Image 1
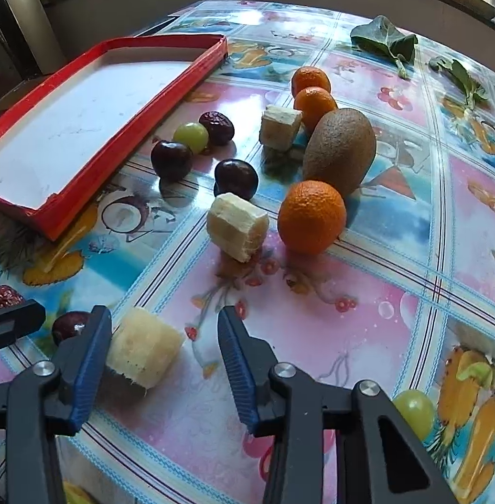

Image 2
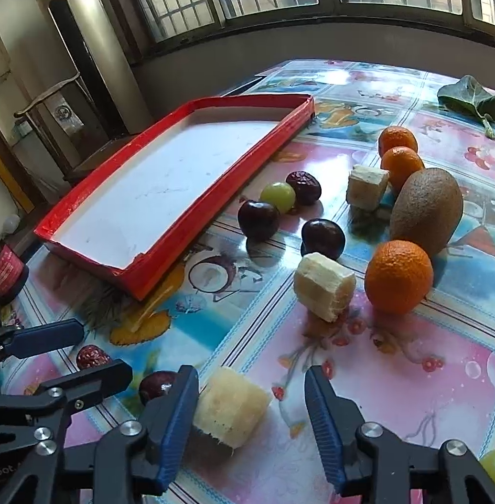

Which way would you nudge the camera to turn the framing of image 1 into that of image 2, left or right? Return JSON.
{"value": "left"}
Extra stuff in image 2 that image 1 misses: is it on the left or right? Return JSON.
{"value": "left"}
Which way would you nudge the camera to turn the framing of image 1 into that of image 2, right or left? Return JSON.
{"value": "left"}
